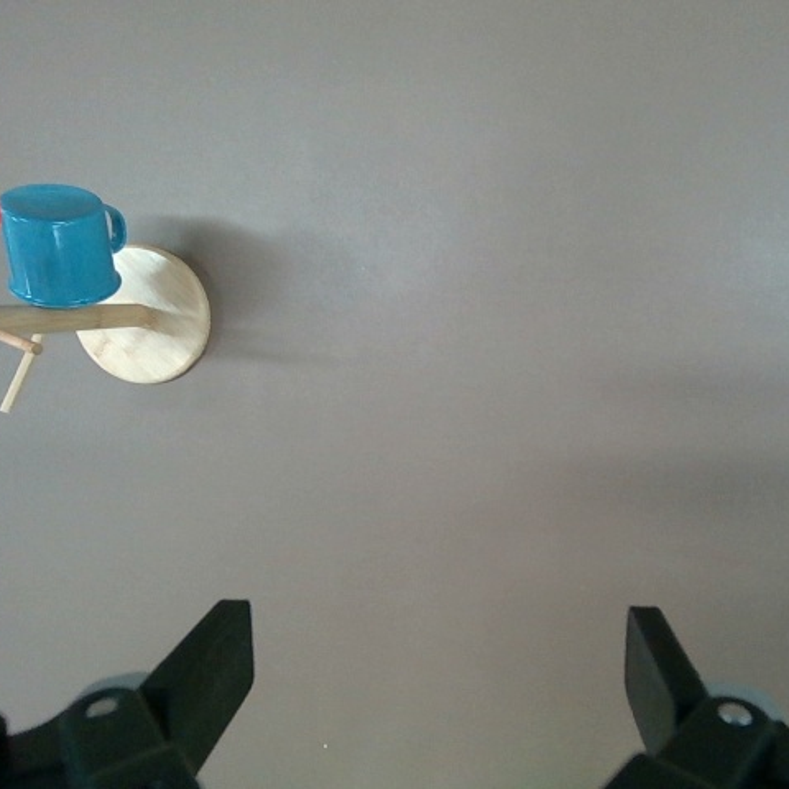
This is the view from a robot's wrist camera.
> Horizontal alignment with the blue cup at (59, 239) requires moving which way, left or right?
I'm going with left.
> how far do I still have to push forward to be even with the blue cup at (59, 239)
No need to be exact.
I'd say 12 in.
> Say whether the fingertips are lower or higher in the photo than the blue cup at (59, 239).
In the photo, the fingertips appear lower than the blue cup at (59, 239).
